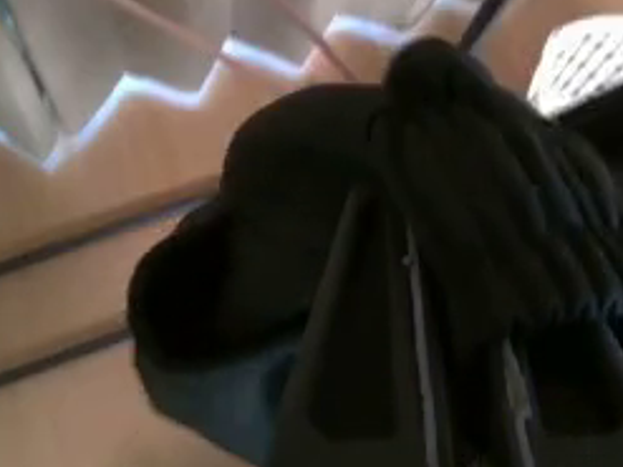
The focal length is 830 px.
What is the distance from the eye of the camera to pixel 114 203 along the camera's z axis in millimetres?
1394

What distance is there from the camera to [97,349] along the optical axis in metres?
1.319

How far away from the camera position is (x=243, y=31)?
1.391 metres

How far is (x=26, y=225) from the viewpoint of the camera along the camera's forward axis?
4.483 feet

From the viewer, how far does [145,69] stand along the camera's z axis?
1.363 metres

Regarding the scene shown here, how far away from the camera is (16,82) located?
1.111 metres

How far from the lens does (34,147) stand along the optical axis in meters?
1.323

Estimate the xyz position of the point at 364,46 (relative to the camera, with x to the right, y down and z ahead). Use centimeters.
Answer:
(10.0, -34.4, 151.3)

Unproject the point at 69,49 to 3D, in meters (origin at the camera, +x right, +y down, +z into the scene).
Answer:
(-0.328, -0.252, 1.150)

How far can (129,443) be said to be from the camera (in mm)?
1296

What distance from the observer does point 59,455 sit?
4.195 feet

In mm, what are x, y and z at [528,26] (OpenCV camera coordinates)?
(425, -405, 1580)
